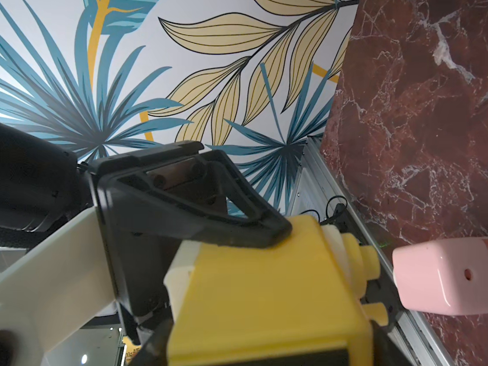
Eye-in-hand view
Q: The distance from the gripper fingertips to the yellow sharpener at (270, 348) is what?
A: roughly 30 mm
